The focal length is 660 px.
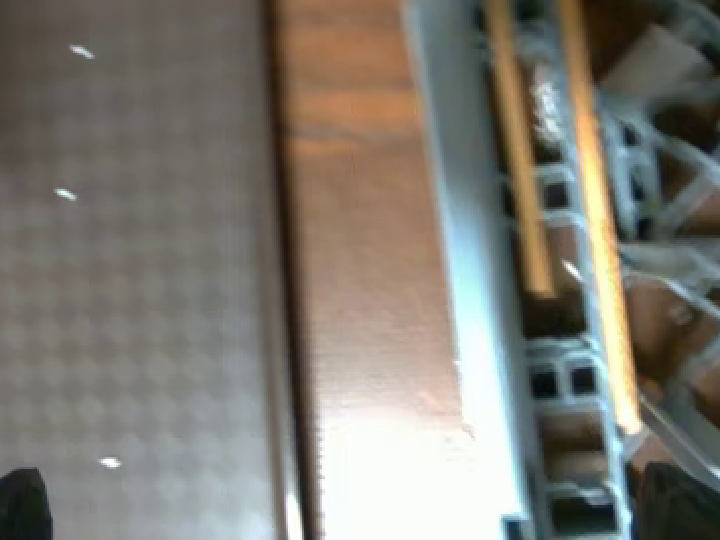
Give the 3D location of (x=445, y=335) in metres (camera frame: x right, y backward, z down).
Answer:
(0.034, -0.262, 0.026)

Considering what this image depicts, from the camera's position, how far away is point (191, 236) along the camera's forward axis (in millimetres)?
276

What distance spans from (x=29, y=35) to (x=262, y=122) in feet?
0.381

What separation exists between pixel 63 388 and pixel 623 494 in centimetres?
26.6

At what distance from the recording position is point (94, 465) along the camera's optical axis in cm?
29.0

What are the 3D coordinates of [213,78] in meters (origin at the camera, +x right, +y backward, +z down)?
(-0.061, -0.272, -0.079)

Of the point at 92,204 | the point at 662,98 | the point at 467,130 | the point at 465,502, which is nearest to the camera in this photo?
the point at 467,130

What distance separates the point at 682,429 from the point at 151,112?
0.234 m

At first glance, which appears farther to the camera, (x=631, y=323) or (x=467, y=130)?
(x=631, y=323)

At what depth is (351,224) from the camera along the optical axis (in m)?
0.267

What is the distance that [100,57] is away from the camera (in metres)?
0.281

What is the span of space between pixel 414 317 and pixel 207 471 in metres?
0.112

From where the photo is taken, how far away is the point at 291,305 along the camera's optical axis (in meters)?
0.273

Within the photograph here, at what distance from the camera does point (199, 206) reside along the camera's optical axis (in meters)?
0.275

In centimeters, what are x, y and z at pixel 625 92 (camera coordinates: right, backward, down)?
(7.7, -19.4, -5.2)

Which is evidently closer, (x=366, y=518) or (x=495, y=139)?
(x=495, y=139)

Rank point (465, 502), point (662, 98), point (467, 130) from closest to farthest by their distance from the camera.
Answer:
point (467, 130) < point (662, 98) < point (465, 502)

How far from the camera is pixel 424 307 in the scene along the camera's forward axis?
0.263 metres

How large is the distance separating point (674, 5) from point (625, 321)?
0.111 meters

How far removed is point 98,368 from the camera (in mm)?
287

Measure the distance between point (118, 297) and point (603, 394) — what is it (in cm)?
20.0

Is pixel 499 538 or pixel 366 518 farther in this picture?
pixel 366 518

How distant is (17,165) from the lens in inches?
11.43
